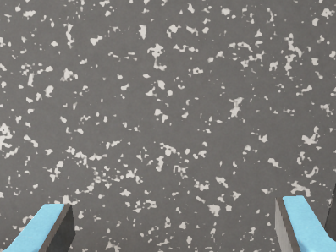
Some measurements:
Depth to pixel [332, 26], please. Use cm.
27.8 cm
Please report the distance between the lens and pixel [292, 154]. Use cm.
31.0 cm
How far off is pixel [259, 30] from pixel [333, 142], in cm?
9.7 cm
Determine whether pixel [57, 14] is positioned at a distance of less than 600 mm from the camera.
yes
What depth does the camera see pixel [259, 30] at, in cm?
28.3 cm
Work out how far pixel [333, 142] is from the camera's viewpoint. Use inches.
12.0 in
